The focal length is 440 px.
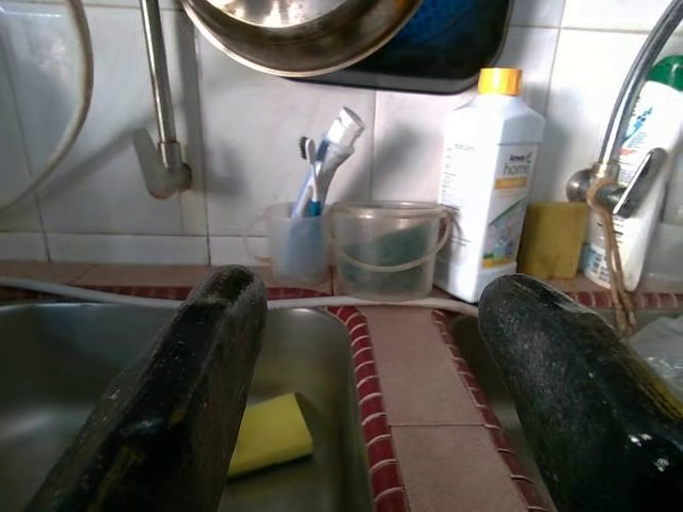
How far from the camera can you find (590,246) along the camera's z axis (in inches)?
20.04

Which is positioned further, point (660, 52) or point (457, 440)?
point (660, 52)

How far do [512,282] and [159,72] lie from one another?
16.87 inches

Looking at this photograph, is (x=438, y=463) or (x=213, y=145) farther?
(x=213, y=145)

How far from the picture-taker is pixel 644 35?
0.457 m

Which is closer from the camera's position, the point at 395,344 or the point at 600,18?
the point at 395,344

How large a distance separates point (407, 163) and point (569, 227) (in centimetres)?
20.0

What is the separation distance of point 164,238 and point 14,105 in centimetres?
20.0

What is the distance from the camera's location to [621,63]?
46.5cm

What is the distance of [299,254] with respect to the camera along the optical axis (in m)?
0.453

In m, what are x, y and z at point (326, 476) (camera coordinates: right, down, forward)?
(-0.017, 0.210, 0.405)

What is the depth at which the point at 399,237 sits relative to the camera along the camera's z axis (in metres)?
0.397

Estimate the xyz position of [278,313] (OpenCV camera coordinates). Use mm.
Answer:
(-67, 60, 440)

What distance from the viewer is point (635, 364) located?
0.213ft

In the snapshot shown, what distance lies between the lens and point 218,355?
6.8cm

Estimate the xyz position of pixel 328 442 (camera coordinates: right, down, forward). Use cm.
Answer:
(-1.5, 18.6, 42.4)

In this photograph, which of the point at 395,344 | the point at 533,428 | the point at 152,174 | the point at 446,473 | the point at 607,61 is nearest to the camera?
the point at 533,428

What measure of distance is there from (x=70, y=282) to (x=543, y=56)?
0.561 m

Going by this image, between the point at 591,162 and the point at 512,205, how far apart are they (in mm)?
157

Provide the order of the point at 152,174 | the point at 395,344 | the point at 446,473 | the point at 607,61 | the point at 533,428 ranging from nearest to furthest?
the point at 533,428
the point at 446,473
the point at 395,344
the point at 152,174
the point at 607,61

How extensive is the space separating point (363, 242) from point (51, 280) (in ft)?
1.115

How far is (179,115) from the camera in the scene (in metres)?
0.461

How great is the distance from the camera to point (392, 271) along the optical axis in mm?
403
